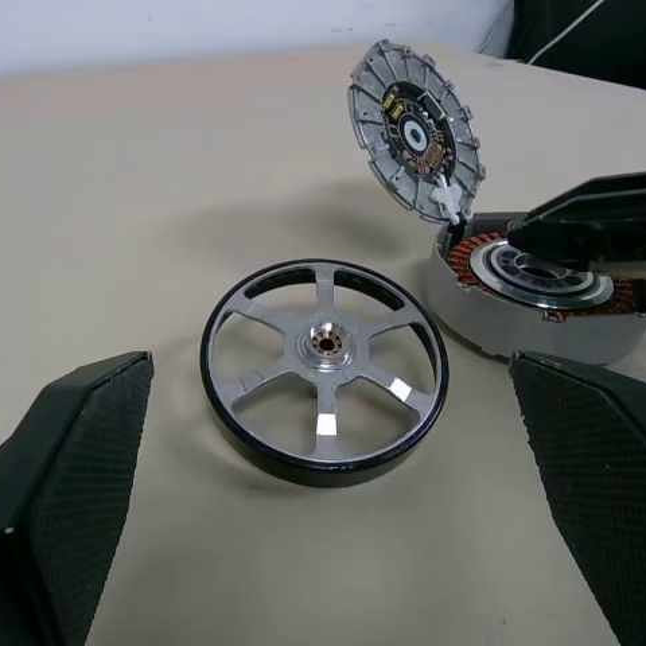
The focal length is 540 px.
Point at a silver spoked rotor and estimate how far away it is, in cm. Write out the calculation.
Pixel: (325, 342)
Edge pixels: (269, 267), (383, 472)
Span in pixels = √((383 - 269)² + (472 - 267)²) = 235 px
Actual span ≈ 8.1 cm
Distance from the camera = focal length · actual span / span in pixels = 540 · 8.1 / 235 = 18.6 cm
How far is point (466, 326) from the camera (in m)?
0.212
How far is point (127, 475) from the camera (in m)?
0.088
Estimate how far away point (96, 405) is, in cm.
7.5
